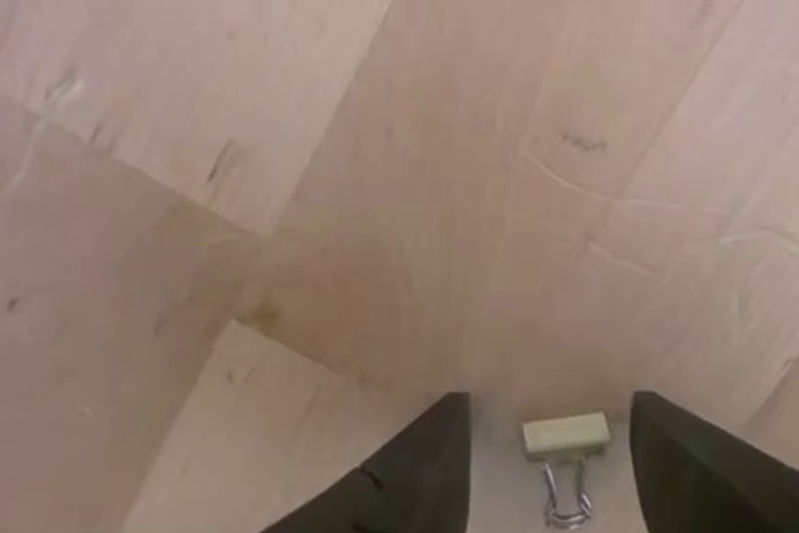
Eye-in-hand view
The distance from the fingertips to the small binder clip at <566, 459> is 0.007 meters.
